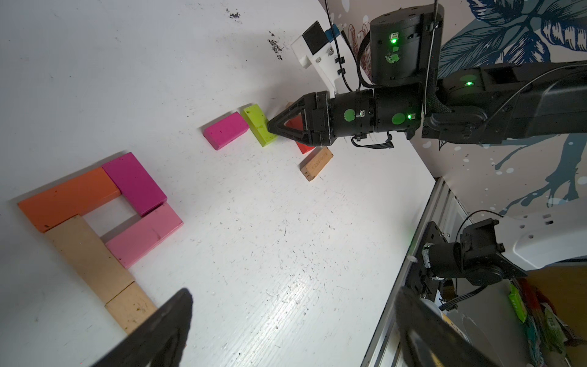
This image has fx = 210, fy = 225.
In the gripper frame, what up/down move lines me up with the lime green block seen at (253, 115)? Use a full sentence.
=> The gripper's vertical error to the lime green block seen at (253, 115), expressed in its own frame, is 2.6 centimeters up.
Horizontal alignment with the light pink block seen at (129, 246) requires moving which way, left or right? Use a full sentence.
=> Measured against the claw, the light pink block seen at (129, 246) lies left.
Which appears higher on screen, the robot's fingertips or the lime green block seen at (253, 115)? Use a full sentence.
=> In the picture, the lime green block seen at (253, 115) appears higher than the robot's fingertips.
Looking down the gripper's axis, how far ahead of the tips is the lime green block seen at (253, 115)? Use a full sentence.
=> In the pointing direction, the distance still to close between the jaws and the lime green block seen at (253, 115) is 26.7 centimeters.
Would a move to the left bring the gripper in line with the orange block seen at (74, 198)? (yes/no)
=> yes
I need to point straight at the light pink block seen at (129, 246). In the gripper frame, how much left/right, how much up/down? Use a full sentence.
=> To line the gripper up with the light pink block seen at (129, 246) in its own frame, it should move 15.4 centimeters to the left and 5.3 centimeters down.
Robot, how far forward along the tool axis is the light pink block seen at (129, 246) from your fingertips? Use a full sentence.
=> The forward distance from the fingertips along the gripper's axis to the light pink block seen at (129, 246) is 8.5 centimeters.
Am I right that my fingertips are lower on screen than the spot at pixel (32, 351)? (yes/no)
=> No.
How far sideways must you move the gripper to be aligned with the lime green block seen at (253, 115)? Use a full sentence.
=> The side offset from the fingertips to the lime green block seen at (253, 115) works out to 6.0 centimeters to the left.
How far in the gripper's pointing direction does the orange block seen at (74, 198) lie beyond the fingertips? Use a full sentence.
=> In the pointing direction, the distance still to close between the jaws and the orange block seen at (74, 198) is 9.7 centimeters.
